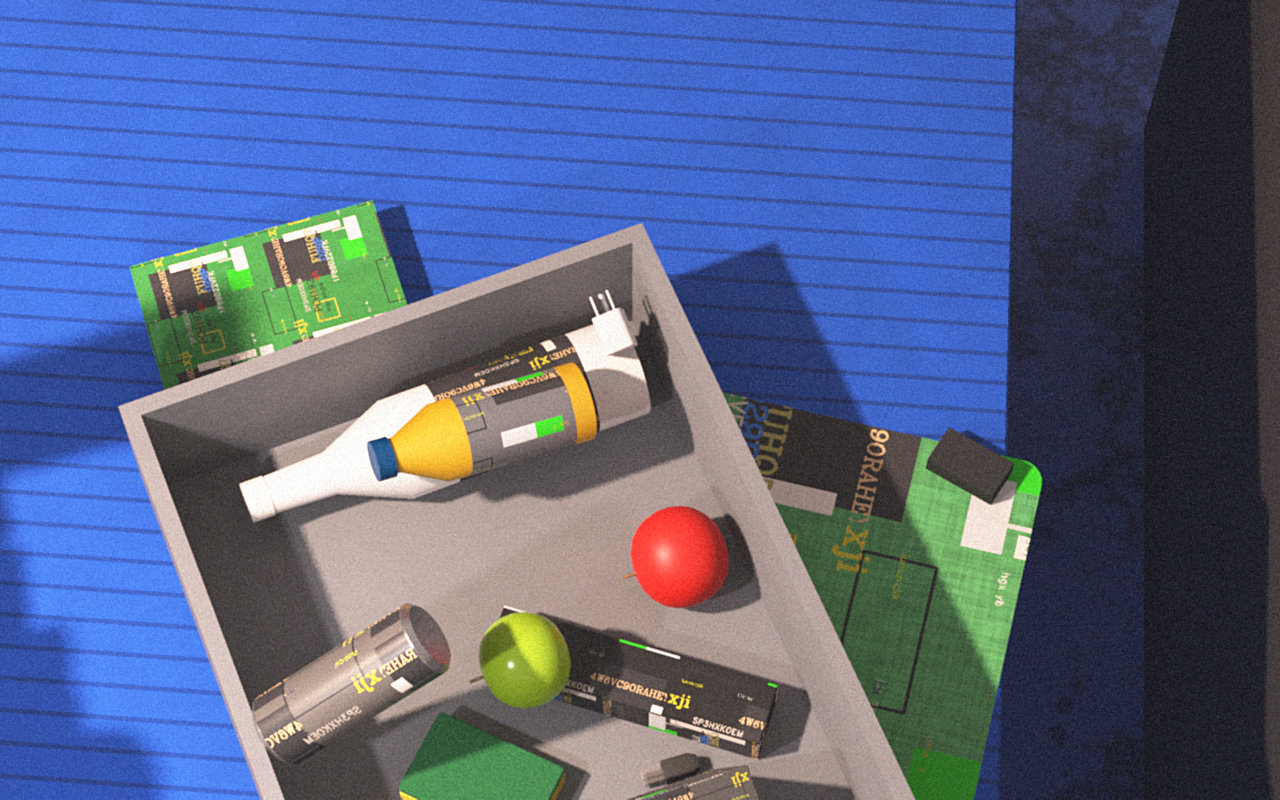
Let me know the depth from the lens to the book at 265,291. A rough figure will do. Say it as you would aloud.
Two hundred twenty-nine centimetres.

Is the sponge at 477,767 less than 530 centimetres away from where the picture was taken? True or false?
True.

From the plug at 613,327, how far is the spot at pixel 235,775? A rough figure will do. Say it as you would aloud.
Forty-two centimetres.

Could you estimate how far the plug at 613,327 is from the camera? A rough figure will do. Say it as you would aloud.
Two hundred eighteen centimetres.

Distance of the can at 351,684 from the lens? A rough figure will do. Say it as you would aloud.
Two hundred centimetres.

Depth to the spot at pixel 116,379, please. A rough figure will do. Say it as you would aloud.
Two hundred twenty-nine centimetres.

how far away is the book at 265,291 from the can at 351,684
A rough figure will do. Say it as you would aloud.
Forty-one centimetres.

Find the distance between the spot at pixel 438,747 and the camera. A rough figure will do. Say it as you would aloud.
Two hundred thirteen centimetres.

